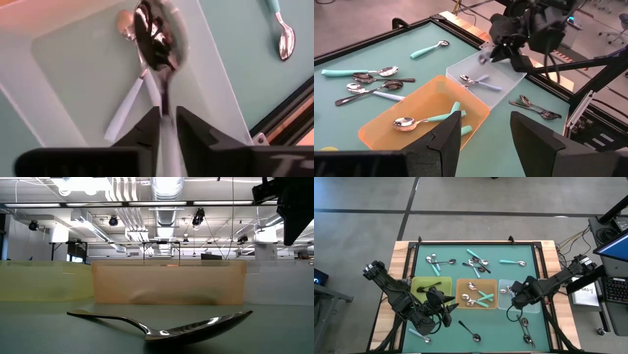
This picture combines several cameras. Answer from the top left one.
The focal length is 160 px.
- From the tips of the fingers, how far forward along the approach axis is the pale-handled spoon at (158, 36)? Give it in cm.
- 2.2 cm
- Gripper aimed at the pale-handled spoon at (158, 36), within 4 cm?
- No
